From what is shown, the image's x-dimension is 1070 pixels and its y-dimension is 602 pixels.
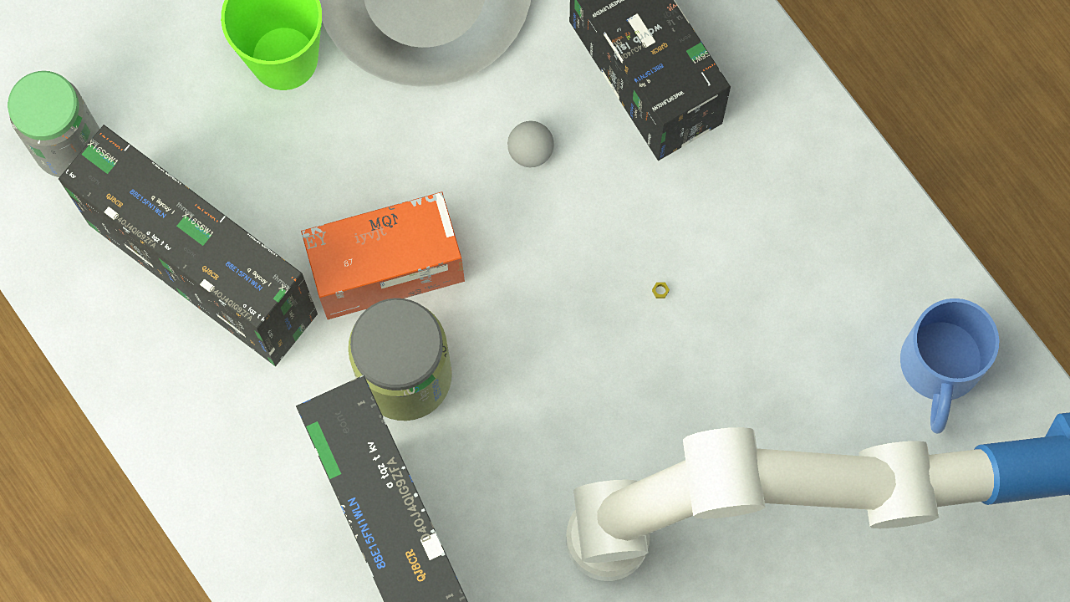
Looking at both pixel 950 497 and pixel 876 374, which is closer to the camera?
pixel 950 497

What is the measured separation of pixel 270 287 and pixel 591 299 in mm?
295

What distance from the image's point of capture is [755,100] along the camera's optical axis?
2160 mm

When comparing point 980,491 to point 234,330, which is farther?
point 234,330

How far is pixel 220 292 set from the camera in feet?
6.48

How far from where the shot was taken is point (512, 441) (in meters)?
2.09

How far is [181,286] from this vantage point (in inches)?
81.13

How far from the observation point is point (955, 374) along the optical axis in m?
2.10

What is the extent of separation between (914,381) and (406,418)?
1.397 ft

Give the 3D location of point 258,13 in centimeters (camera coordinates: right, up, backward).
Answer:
(-23.7, 24.7, -213.6)

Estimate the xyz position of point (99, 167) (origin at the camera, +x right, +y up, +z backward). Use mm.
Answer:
(-350, 107, -1999)

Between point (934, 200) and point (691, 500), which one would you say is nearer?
point (691, 500)

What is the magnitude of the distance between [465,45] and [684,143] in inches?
8.24

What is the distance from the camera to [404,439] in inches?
82.29

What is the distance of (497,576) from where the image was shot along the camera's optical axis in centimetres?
206.2

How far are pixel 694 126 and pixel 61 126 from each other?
0.53 metres

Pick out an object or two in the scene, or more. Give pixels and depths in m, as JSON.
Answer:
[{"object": "cup", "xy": [275, 38], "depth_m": 2.171}, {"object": "box", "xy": [384, 255], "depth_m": 2.045}]

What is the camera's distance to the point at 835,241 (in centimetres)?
213.0
